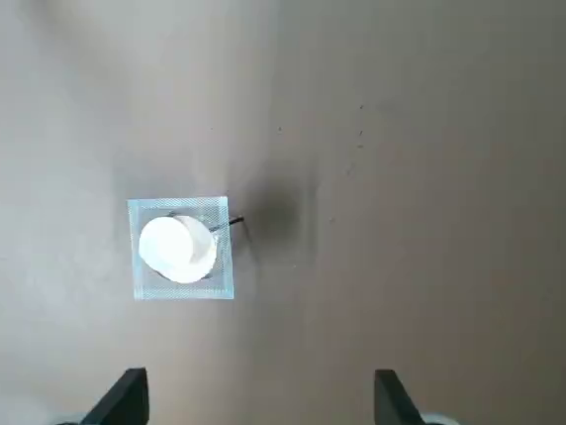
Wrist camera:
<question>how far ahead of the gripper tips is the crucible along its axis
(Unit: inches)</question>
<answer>11.7 inches</answer>
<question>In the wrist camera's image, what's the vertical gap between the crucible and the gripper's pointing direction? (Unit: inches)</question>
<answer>0.3 inches up</answer>
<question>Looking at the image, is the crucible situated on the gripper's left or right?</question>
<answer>left</answer>
